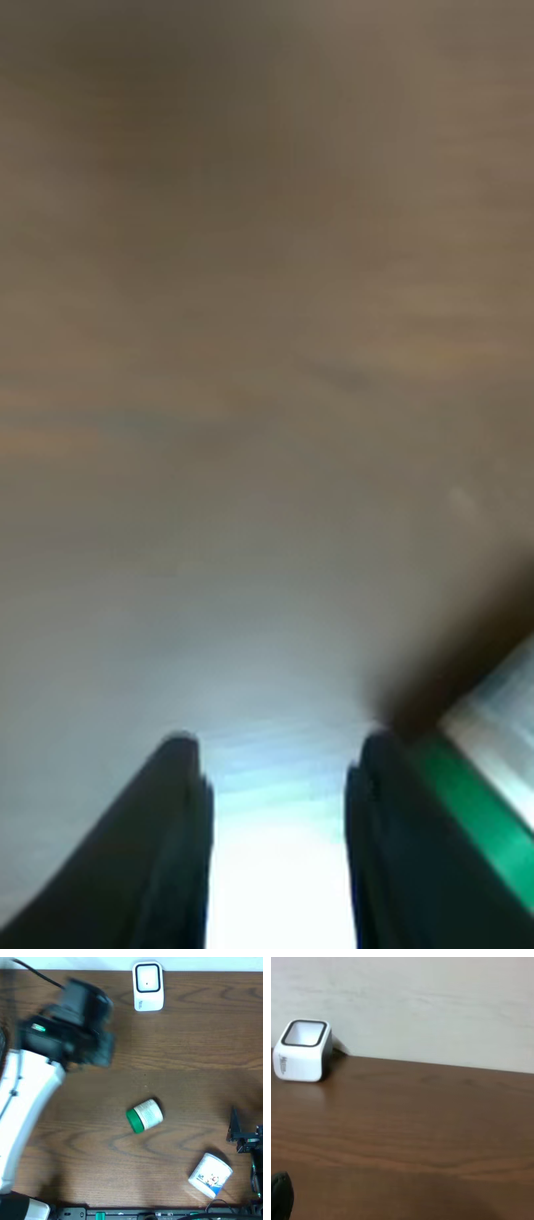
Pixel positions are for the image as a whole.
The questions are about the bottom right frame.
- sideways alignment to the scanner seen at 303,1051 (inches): left: 8.2
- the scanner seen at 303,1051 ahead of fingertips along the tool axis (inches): 14.7
